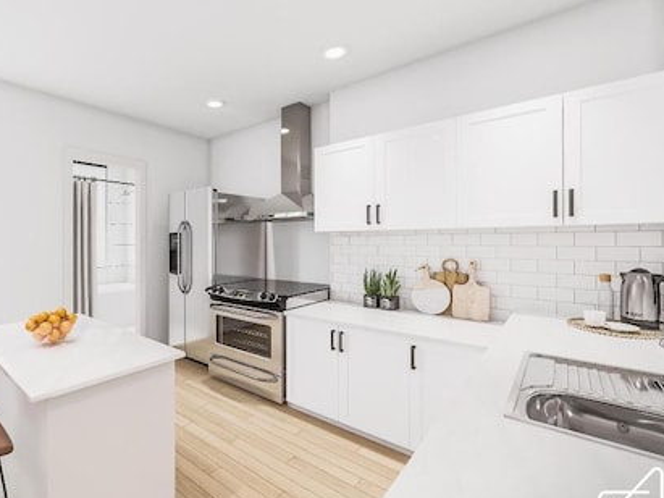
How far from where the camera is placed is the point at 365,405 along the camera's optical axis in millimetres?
2507

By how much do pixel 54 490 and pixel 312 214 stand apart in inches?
99.9

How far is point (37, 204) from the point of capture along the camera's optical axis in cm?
301

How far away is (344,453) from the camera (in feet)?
7.95

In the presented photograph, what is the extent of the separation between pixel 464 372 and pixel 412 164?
4.62 feet

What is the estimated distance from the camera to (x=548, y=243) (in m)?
2.48

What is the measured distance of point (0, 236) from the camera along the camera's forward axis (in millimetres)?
2783

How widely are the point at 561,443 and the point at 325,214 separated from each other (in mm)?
2305

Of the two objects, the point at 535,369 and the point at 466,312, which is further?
the point at 466,312

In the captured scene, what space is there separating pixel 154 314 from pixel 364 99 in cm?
334

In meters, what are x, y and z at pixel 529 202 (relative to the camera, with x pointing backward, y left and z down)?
(-2.26, -1.12, -0.28)

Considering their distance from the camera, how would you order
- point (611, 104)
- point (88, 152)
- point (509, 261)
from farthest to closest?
1. point (88, 152)
2. point (509, 261)
3. point (611, 104)

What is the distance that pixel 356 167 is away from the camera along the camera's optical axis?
9.51ft

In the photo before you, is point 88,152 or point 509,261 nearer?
point 509,261

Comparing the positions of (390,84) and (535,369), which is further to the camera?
(390,84)

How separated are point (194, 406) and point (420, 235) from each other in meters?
2.34

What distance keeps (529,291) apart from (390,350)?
39.0 inches

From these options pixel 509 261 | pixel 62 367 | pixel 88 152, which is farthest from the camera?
pixel 88 152

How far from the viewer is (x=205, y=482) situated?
2053 millimetres

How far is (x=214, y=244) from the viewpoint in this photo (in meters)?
3.62

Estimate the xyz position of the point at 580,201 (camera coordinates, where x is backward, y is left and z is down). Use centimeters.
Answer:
(-214, -132, -27)

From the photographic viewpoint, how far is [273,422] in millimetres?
2738

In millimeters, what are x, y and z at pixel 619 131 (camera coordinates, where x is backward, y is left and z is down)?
(-2040, -1448, -609)
